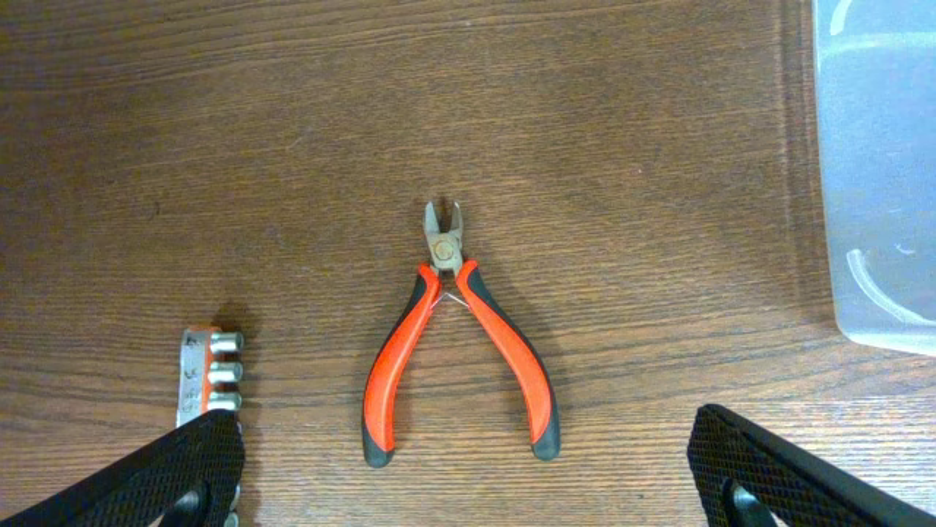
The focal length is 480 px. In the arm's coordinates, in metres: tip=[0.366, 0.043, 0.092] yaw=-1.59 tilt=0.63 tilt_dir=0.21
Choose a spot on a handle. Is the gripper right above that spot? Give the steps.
Handle: at (518, 352)
Spot straight below the gripper: (505, 387)
Gap right in the picture ≈ 0.006 m
Gap up in the picture ≈ 0.014 m
Picture right, in the arm's axes = (cos(yaw), sin(yaw)) = (cos(-1.59), sin(-1.59)) = (-0.019, -1.000)
Picture up, in the arm's axes = (-sin(yaw), cos(yaw)) = (1.000, -0.019)
Move = gap right × picture right + gap up × picture up = 0.006 × (-0.019, -1.000) + 0.014 × (1.000, -0.019) = (0.014, -0.006) m
Target = tip + move = (0.366, 0.043) + (0.014, -0.006) = (0.380, 0.037) m
Distance to move = √(0.014² + (-0.006)²) = 0.015 m
Lined up (within 0.02 m)? 0.015 < 0.02, so yes
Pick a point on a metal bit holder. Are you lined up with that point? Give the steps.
Metal bit holder: at (209, 353)
Spot straight below the gripper: (505, 387)
Gap right in the picture ≈ -0.122 m
Gap up in the picture ≈ 0.012 m
Picture right, in the arm's axes = (cos(yaw), sin(yaw)) = (cos(-1.59), sin(-1.59)) = (-0.019, -1.000)
Picture up, in the arm's axes = (-sin(yaw), cos(yaw)) = (1.000, -0.019)
Move = gap right × picture right + gap up × picture up = -0.122 × (-0.019, -1.000) + 0.012 × (1.000, -0.019) = (0.014, 0.122) m
Target = tip + move = (0.366, 0.043) + (0.014, 0.122) = (0.380, 0.165) m
Distance to move = √(0.014² + 0.122²) = 0.123 m
Lined up (within 0.02 m)? 0.123 ≥ 0.02, so no
